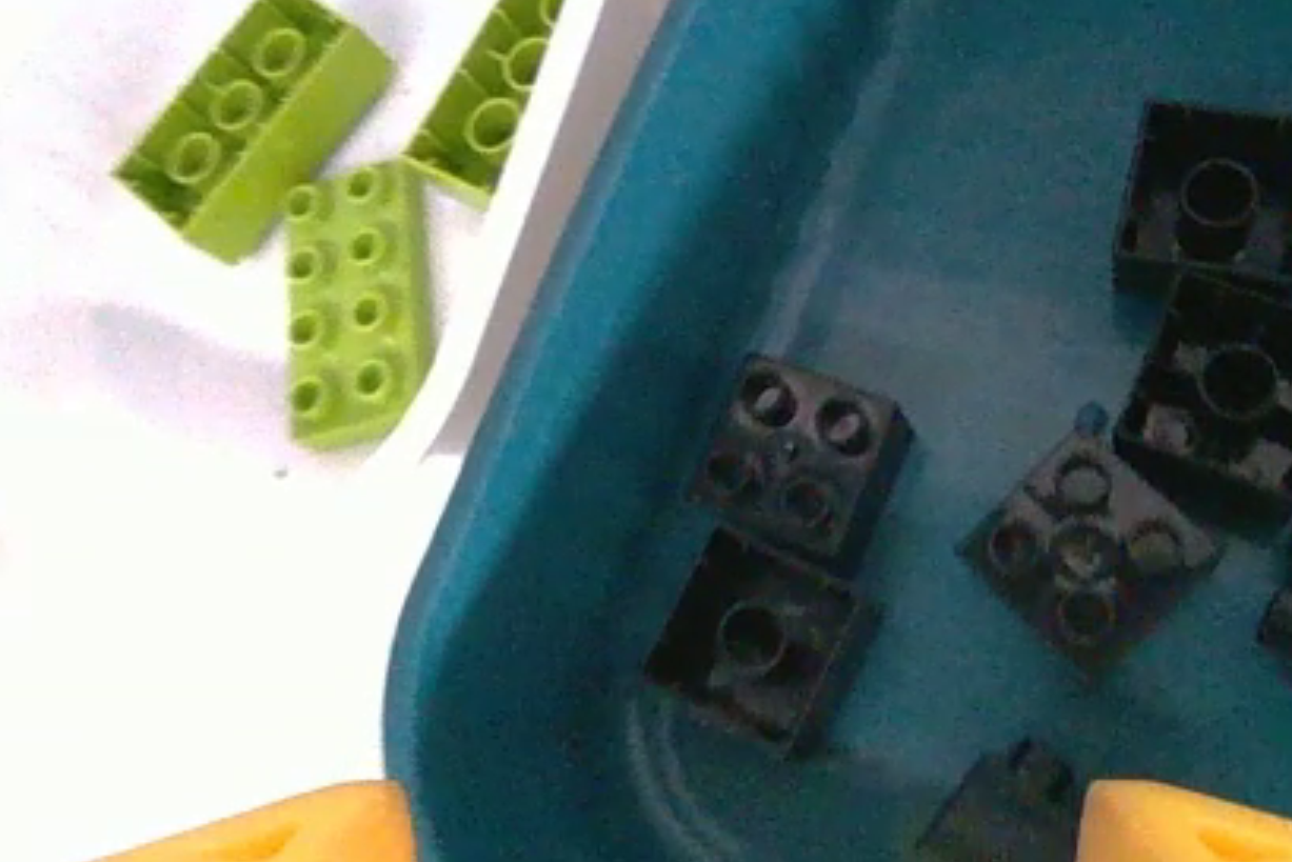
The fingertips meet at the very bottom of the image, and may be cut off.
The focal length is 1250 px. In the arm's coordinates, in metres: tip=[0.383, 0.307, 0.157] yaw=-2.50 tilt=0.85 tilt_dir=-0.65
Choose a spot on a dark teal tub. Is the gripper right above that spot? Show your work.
Dark teal tub: pixel (522, 677)
Spot straight below the gripper: (955, 842)
Offset right in the picture ≈ -0.072 m
Offset up in the picture ≈ 0.027 m
Picture right, in the arm's axes = (cos(yaw), sin(yaw)) = (cos(-2.50), sin(-2.50)) = (-0.801, -0.598)
Picture up, in the arm's axes = (-sin(yaw), cos(yaw)) = (0.598, -0.801)
Move = offset right × picture right + offset up × picture up = -0.072 × (-0.801, -0.598) + 0.027 × (0.598, -0.801) = (0.074, 0.021) m
Goal = tip + move = (0.383, 0.307) + (0.074, 0.021) = (0.457, 0.328) m
Distance to move = √(0.074² + 0.021²) = 0.077 m
Lined up (within 0.02 m)? 0.077 ≥ 0.02, so no
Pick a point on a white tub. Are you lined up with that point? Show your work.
White tub: pixel (108, 522)
Spot straight below the gripper: (955, 842)
Offset right in the picture ≈ -0.148 m
Offset up in the picture ≈ 0.056 m
Picture right, in the arm's axes = (cos(yaw), sin(yaw)) = (cos(-2.50), sin(-2.50)) = (-0.801, -0.598)
Picture up, in the arm's axes = (-sin(yaw), cos(yaw)) = (0.598, -0.801)
Move = offset right × picture right + offset up × picture up = -0.148 × (-0.801, -0.598) + 0.056 × (0.598, -0.801) = (0.152, 0.044) m
Goal = tip + move = (0.383, 0.307) + (0.152, 0.044) = (0.535, 0.351) m
Distance to move = √(0.152² + 0.044²) = 0.158 m
Lined up (within 0.02 m)? 0.158 ≥ 0.02, so no
